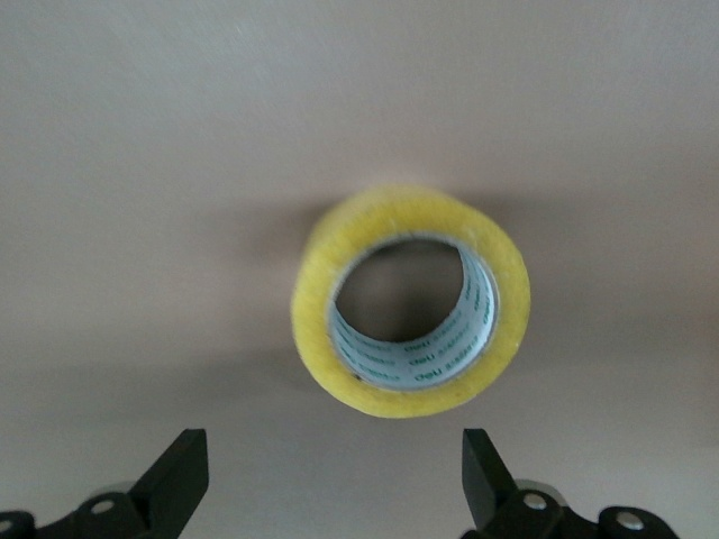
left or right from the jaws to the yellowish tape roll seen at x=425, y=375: right
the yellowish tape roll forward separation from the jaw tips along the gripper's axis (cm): 6
